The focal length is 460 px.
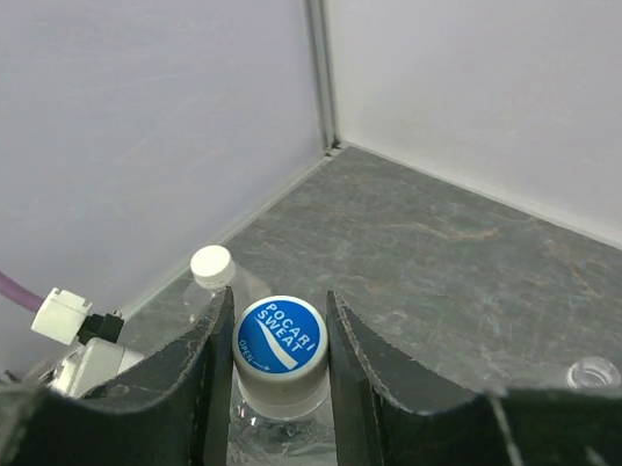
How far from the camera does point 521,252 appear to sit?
26.82 inches

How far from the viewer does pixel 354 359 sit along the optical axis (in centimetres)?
9.1

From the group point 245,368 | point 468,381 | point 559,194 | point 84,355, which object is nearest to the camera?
point 245,368

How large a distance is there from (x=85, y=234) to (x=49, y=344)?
19.0 centimetres

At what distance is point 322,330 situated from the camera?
0.385 feet

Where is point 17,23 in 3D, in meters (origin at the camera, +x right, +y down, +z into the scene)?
(-0.326, -0.233, 0.487)

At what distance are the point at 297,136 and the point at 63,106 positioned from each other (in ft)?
1.515

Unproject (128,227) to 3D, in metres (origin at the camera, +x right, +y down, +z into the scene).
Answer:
(-0.290, -0.008, 0.705)

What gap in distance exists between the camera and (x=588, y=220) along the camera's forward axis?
696 millimetres

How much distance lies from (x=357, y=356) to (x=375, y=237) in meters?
0.655

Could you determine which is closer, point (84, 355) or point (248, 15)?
point (84, 355)

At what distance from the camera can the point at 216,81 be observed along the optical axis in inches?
28.29

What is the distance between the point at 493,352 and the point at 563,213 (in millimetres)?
279

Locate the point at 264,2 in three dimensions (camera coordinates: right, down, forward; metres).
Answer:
(-0.075, -0.367, 0.723)

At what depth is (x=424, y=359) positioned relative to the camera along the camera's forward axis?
57.9 cm

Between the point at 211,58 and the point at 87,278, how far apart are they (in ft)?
1.289

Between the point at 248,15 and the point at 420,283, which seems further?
the point at 248,15

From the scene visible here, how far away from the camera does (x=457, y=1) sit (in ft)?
2.113

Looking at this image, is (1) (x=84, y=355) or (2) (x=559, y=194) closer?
(1) (x=84, y=355)

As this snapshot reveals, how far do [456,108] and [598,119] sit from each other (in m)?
0.201

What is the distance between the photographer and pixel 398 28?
0.731 meters

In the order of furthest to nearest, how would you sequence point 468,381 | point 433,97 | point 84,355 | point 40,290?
1. point 433,97
2. point 40,290
3. point 468,381
4. point 84,355

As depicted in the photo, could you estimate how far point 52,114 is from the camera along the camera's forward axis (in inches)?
21.76
